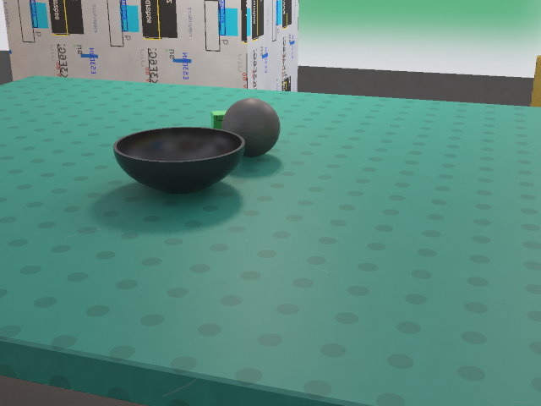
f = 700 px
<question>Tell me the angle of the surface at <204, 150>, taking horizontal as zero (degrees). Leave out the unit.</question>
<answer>50</answer>
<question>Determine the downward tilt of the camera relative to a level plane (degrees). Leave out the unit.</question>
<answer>20</answer>
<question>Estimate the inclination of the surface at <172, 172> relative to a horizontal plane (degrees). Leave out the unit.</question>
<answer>73</answer>
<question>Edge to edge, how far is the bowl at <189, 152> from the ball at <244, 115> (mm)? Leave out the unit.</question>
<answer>29</answer>
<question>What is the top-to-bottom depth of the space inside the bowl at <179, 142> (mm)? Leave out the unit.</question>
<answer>38</answer>
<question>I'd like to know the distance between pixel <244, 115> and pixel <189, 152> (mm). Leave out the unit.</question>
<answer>74</answer>
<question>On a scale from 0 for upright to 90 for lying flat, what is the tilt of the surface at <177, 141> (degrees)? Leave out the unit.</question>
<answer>25</answer>
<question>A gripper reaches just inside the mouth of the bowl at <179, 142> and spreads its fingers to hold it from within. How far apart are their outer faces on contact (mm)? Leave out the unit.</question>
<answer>124</answer>
